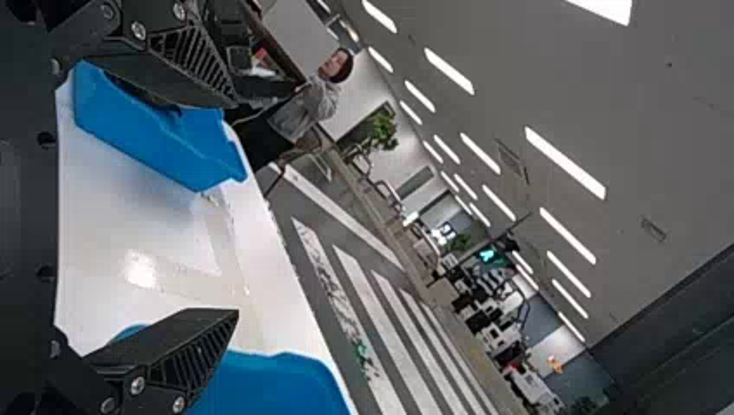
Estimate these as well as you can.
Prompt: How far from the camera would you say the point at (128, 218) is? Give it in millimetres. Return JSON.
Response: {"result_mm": 415}

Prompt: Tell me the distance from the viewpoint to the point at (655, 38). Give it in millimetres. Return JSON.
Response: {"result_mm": 2227}

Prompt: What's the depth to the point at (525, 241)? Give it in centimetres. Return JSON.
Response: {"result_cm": 881.5}

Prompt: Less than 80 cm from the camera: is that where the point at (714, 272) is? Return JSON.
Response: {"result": false}

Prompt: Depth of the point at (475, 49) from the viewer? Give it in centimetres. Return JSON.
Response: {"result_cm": 451.0}

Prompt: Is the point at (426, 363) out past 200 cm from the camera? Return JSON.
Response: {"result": true}

